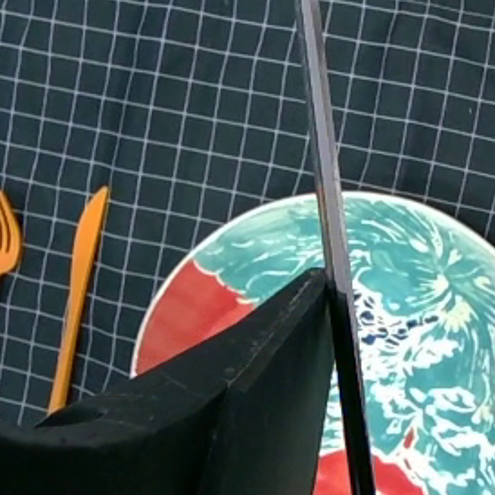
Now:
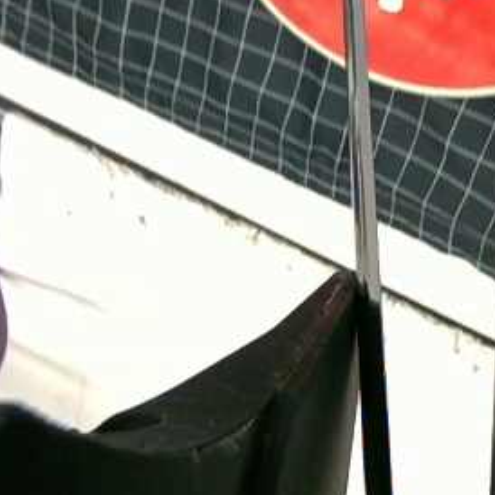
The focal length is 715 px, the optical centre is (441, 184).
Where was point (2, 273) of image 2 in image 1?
out of view
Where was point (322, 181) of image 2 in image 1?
out of view
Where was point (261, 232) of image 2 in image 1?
out of view
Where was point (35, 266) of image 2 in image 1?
out of view
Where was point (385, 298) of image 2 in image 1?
out of view
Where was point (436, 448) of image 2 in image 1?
out of view
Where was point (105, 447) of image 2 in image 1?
on the gripper
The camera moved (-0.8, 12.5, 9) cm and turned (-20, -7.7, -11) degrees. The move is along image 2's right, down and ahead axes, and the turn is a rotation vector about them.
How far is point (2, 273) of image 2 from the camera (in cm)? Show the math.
In image 1: out of view, so can't triangulate
Depth by eye ≈ 45.2 cm
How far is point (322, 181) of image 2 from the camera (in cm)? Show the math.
In image 1: out of view, so can't triangulate
Depth by eye ≈ 35.7 cm
